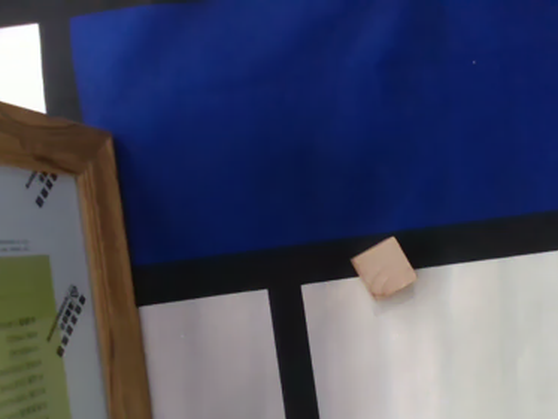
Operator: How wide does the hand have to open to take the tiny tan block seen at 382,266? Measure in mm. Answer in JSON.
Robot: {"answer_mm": 29}
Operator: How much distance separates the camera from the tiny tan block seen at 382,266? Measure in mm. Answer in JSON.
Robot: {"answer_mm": 403}
